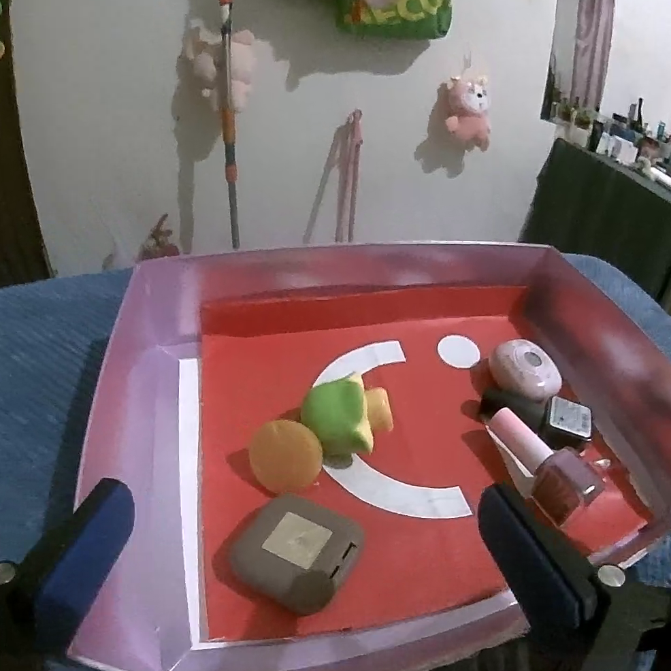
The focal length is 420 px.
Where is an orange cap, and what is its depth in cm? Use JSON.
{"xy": [286, 456], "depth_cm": 20.4}
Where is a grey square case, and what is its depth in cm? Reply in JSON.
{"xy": [297, 551], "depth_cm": 16.1}
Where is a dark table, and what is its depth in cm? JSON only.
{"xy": [646, 217], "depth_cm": 85.8}
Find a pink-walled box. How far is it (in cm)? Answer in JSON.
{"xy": [131, 446], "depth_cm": 19.0}
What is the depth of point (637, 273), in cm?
93.2
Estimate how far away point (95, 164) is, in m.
1.12
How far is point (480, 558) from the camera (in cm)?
17.8
